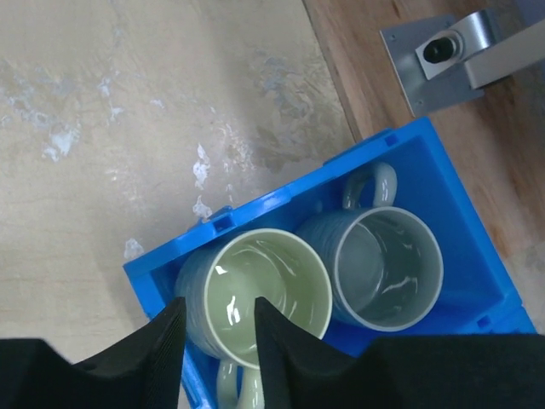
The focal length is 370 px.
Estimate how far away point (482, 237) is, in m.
0.260
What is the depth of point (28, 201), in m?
0.305
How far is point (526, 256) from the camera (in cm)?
40.6
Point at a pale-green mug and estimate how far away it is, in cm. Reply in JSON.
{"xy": [263, 264], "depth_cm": 30.5}
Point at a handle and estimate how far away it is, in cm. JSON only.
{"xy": [378, 170], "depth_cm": 28.6}
